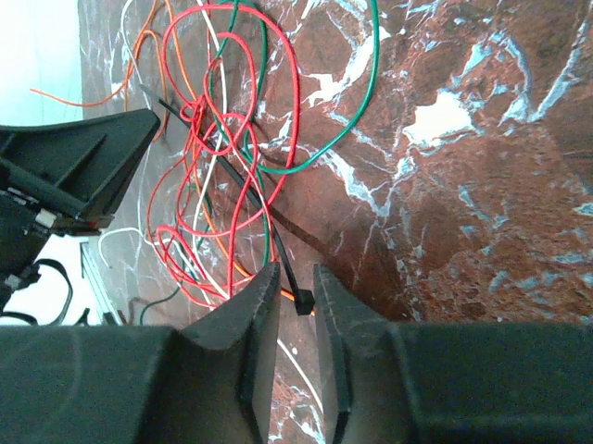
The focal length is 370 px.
camera to the surface at column 42, row 63 distance pls
Give it in meters. 0.525 m
Does the camera see the surface at column 28, row 137 from a shorter distance than the surface at column 334, row 90? No
Between the surface at column 425, row 251 and the surface at column 171, row 251, which is at greater depth? The surface at column 171, row 251
Which has the lower depth value, the surface at column 547, row 77 or the surface at column 128, row 339? The surface at column 128, row 339
